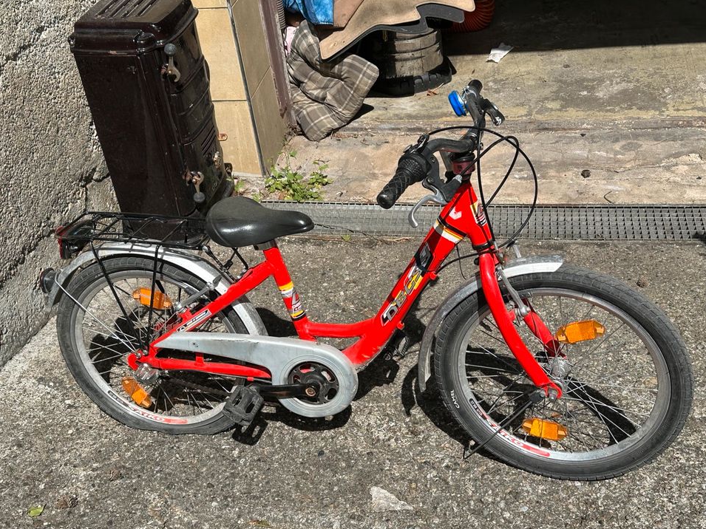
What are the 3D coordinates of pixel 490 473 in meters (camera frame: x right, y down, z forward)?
(0.56, 0.85, 3.03)

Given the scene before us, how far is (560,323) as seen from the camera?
3.58 meters

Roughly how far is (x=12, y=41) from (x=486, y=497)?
306cm

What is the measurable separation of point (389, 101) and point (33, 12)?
10.0 feet

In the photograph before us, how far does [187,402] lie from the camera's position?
3.48 m

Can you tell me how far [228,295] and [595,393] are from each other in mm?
1651

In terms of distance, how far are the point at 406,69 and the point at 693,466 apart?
3.98 m

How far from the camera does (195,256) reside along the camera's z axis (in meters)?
3.02

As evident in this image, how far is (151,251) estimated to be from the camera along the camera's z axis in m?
3.00

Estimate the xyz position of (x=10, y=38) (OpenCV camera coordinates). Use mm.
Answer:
(-1669, -1101, 3651)

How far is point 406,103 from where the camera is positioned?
6105 millimetres

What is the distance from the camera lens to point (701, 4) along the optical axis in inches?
272

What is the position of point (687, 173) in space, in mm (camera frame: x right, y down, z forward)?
(2146, -585, 4796)

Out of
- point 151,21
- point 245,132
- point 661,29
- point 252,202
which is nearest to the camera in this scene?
point 252,202

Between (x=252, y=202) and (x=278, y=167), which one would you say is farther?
(x=278, y=167)

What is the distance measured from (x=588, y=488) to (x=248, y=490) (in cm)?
136

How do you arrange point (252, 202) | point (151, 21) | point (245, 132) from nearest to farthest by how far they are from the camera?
point (252, 202) → point (151, 21) → point (245, 132)

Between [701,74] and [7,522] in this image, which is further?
[701,74]

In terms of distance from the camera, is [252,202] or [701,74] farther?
[701,74]

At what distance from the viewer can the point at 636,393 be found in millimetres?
3267

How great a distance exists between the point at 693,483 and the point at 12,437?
291 cm

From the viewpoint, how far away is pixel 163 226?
438 centimetres

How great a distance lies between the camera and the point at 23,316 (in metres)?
3.88
